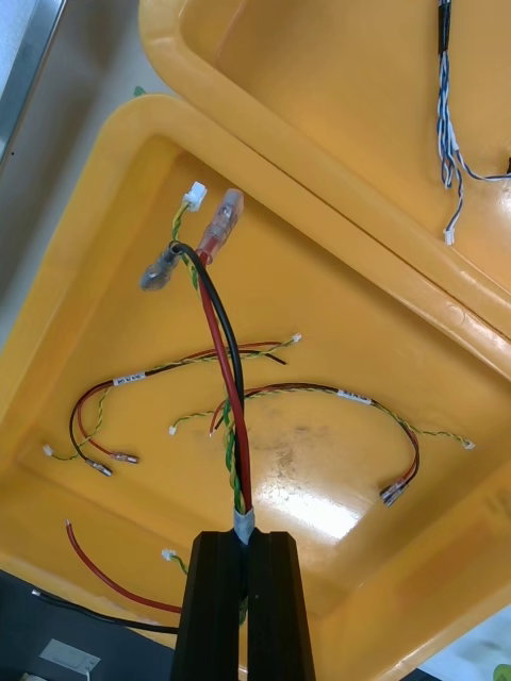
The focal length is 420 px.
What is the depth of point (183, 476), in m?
0.32
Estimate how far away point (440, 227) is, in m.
0.23
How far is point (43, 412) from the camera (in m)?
0.30
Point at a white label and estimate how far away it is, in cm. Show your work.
Location: (55, 651)
Edges: (46, 648), (93, 667)
Span in pixels = √((93 − 46)² + (667 − 648)²) = 51 px
Actual span ≈ 20.0 cm
Depth = focal length × actual span / span in pixels = 420 × 20.0 / 51 = 164.7 cm
